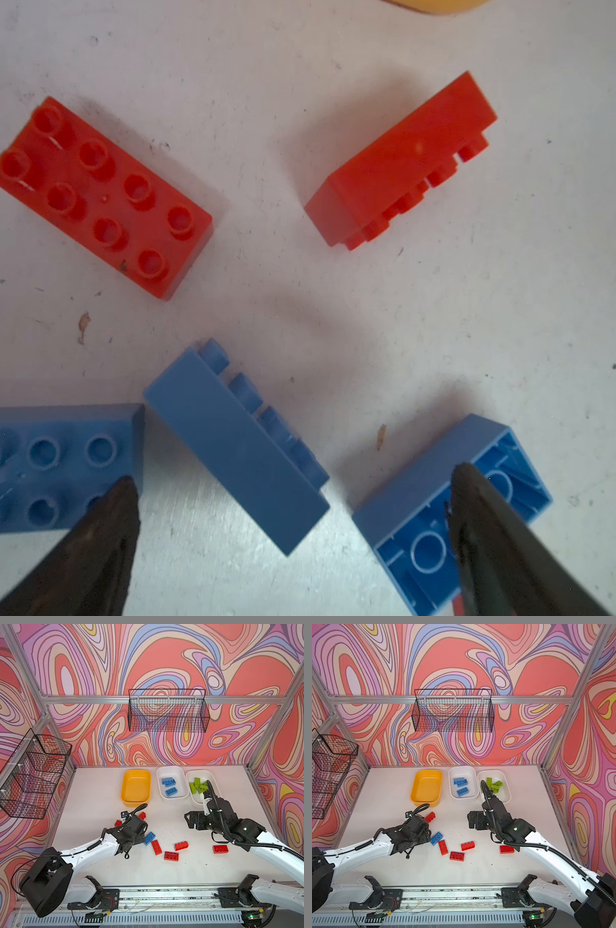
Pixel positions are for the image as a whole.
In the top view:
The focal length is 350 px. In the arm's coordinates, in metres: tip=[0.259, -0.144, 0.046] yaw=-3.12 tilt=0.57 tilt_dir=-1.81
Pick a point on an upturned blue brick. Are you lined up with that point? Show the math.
Upturned blue brick: at (409, 512)
Where the gripper would land: (256, 485)
Offset right in the image ≈ 0.030 m
Offset up in the image ≈ 0.004 m
Image right, in the arm's axes = (cos(yaw), sin(yaw)) = (cos(-3.12), sin(-3.12)) = (-1.000, -0.022)
Image up, in the arm's axes = (-sin(yaw), cos(yaw)) = (0.022, -1.000)
Move = offset right × image right + offset up × image up = 0.030 × (-1.000, -0.022) + 0.004 × (0.022, -1.000) = (-0.030, -0.005) m
Goal = tip + move = (0.259, -0.144) + (-0.030, -0.005) = (0.229, -0.149) m
Distance to move = √((-0.030)² + (-0.005)²) = 0.030 m
Lined up (within 0.02 m)? 0.030 ≥ 0.02, so no
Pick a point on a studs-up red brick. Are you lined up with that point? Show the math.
Studs-up red brick: at (99, 197)
Where the gripper would land: (256, 485)
Offset right in the image ≈ -0.050 m
Offset up in the image ≈ 0.085 m
Image right, in the arm's axes = (cos(yaw), sin(yaw)) = (cos(-3.12), sin(-3.12)) = (-1.000, -0.022)
Image up, in the arm's axes = (-sin(yaw), cos(yaw)) = (0.022, -1.000)
Move = offset right × image right + offset up × image up = -0.050 × (-1.000, -0.022) + 0.085 × (0.022, -1.000) = (0.052, -0.084) m
Goal = tip + move = (0.259, -0.144) + (0.052, -0.084) = (0.311, -0.228) m
Distance to move = √(0.052² + (-0.084)²) = 0.099 m
Lined up (within 0.02 m)? 0.099 ≥ 0.02, so no
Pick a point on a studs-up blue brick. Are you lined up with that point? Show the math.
Studs-up blue brick: at (20, 468)
Where the gripper would land: (256, 485)
Offset right in the image ≈ -0.071 m
Offset up in the image ≈ 0.005 m
Image right, in the arm's axes = (cos(yaw), sin(yaw)) = (cos(-3.12), sin(-3.12)) = (-1.000, -0.022)
Image up, in the arm's axes = (-sin(yaw), cos(yaw)) = (0.022, -1.000)
Move = offset right × image right + offset up × image up = -0.071 × (-1.000, -0.022) + 0.005 × (0.022, -1.000) = (0.071, -0.003) m
Goal = tip + move = (0.259, -0.144) + (0.071, -0.003) = (0.330, -0.147) m
Distance to move = √(0.071² + (-0.003)²) = 0.071 m
Lined up (within 0.02 m)? 0.071 ≥ 0.02, so no
